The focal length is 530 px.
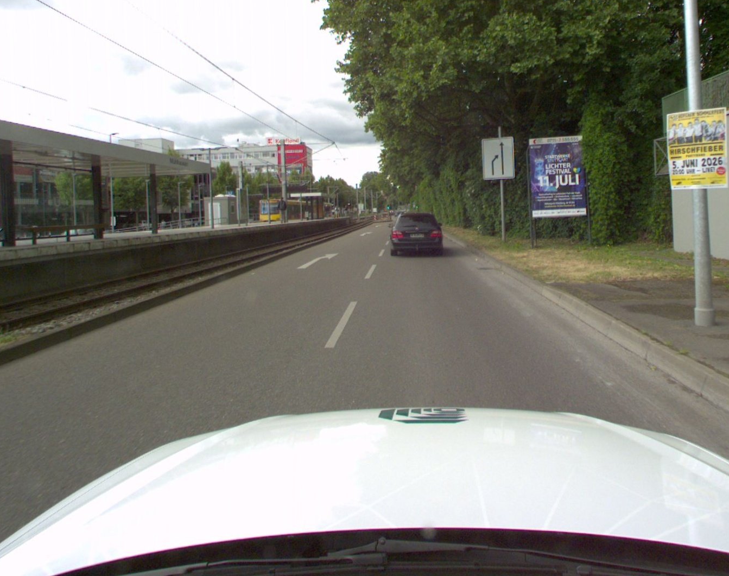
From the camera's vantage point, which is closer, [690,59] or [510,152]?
[690,59]

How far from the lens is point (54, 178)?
54.8 m

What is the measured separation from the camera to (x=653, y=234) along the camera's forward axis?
633 inches

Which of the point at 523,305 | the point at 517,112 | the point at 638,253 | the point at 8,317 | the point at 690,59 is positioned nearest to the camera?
the point at 690,59

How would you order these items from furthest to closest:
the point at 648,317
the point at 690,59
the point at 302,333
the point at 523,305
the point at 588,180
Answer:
the point at 588,180
the point at 523,305
the point at 302,333
the point at 648,317
the point at 690,59

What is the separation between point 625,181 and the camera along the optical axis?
16234mm

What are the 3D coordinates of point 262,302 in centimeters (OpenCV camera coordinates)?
(-169, 20, 929)

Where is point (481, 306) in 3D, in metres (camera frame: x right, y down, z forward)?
(1.85, 0.27, 8.19)

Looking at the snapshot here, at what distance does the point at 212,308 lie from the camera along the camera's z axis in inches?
355

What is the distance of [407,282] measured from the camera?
11.2 m

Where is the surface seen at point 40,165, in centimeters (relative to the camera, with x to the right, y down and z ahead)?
(-918, -351, 1566)

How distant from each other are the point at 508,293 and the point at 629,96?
35.5 ft

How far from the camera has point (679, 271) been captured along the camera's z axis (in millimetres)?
9400

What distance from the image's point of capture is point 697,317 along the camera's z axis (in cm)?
553

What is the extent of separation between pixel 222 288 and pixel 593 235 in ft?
39.6

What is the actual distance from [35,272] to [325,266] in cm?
681

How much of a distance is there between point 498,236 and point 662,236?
8177 millimetres

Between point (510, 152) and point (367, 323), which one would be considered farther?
point (510, 152)

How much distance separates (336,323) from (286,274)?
6.15 metres

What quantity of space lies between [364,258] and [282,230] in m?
19.4

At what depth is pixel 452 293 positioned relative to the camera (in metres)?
9.45

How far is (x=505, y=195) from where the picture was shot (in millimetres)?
22510

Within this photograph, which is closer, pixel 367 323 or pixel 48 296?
pixel 367 323
